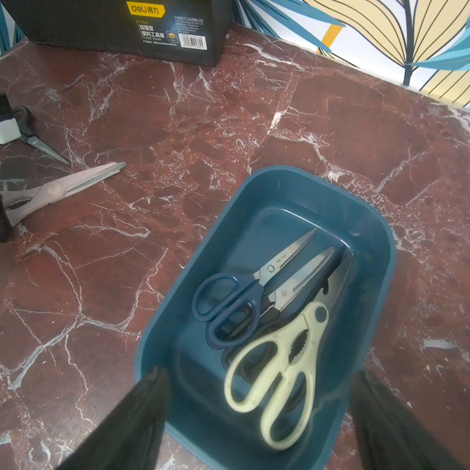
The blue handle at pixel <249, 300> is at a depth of 26.4 centimetres.
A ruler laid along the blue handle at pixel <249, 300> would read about 5.8 centimetres.
